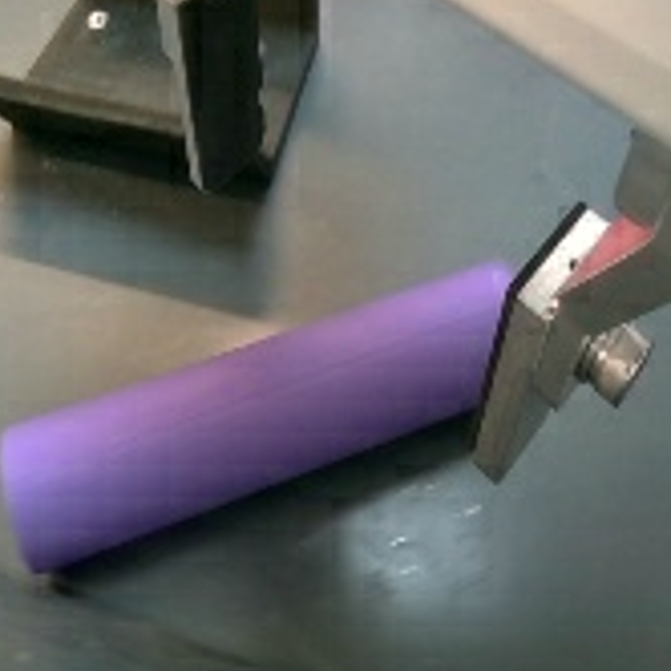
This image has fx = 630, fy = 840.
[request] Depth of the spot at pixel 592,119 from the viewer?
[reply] 28.3 cm
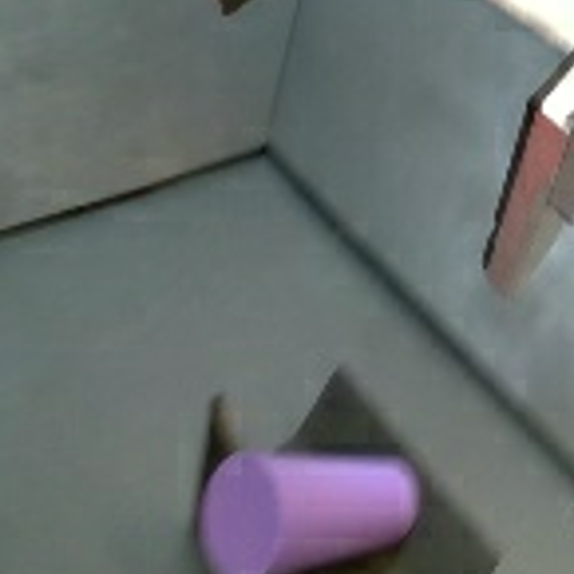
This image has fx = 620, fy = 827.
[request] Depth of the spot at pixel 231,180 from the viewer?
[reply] 53.7 cm
